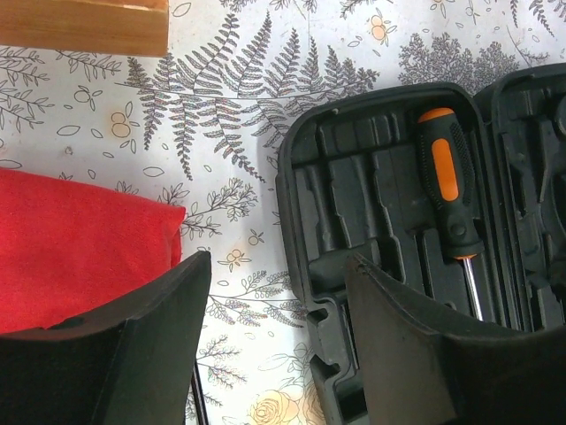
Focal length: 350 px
- After a 29 millimeters push forward along its pointing axis, is the end effector still shy of the case at column 352, row 197? True or false?
- True
- How far does the cloth at column 81, row 245 lie from the point of view of this shot? Give it in millimeters. Roughly is fine. Answer in a sentence.
- In this image, the depth of the cloth at column 81, row 245 is roughly 153 millimeters.
- The screwdriver - right of the hand or not? True or false?
- True
- how much do we shift the wrist sideways to center the fingers on the cloth at column 81, row 245
Give it in millimeters. Roughly is fine. Answer in a sentence.
- The sideways correction needed to align the end effector with the cloth at column 81, row 245 is 87 millimeters to the left.
- Which way, and how far, should the hand shift sideways to be centered on the case at column 352, row 197? Give it in millimeters. Roughly is fine. Answer in a sentence.
- The left/right gap between the gripper fingers and the case at column 352, row 197 measures 43 millimeters to the right.
- How far should I advance the hand so its fingertips are level with the screwdriver? Give it in millimeters. Roughly is fine. Answer in a sentence.
- For the fingertips to be even with the screwdriver, the arm must advance 81 millimeters.
